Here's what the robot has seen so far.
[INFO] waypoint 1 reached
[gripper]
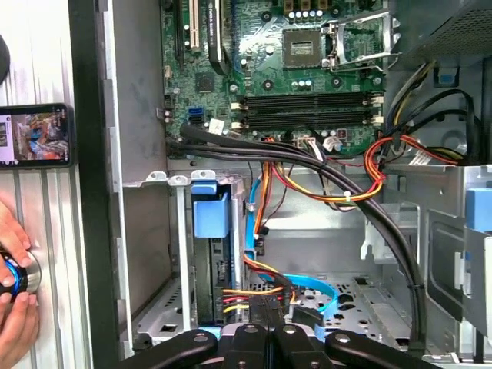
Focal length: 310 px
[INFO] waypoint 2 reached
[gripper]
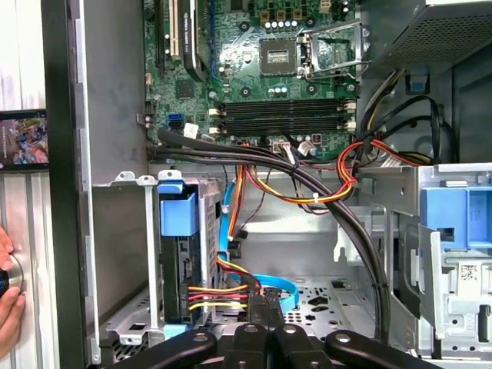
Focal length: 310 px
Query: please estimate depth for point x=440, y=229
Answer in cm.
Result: About 19.4 centimetres.
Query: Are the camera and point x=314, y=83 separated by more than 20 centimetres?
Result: Yes.
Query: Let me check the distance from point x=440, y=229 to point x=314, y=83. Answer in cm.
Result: About 21.3 centimetres.
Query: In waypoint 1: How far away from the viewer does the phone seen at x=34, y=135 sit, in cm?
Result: About 37.9 centimetres.
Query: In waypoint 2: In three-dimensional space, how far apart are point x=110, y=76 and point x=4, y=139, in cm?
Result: About 21.2 centimetres.
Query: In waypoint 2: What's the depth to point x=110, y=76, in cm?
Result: About 29.1 centimetres.
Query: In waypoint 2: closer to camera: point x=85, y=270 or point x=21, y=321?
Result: Point x=85, y=270.
